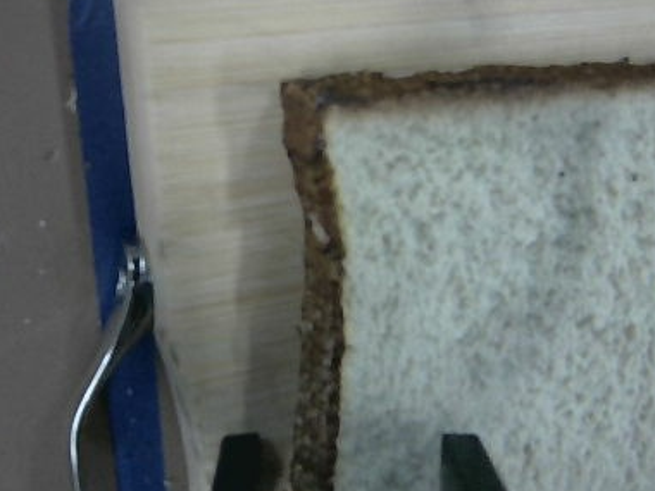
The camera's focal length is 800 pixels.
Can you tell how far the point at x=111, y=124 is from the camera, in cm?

14.3 cm

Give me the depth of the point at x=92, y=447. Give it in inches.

6.3 in

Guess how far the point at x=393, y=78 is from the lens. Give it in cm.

14.1 cm

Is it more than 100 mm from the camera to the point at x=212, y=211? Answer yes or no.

yes

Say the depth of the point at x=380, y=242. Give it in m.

0.136 m

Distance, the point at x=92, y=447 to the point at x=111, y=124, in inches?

2.5 in

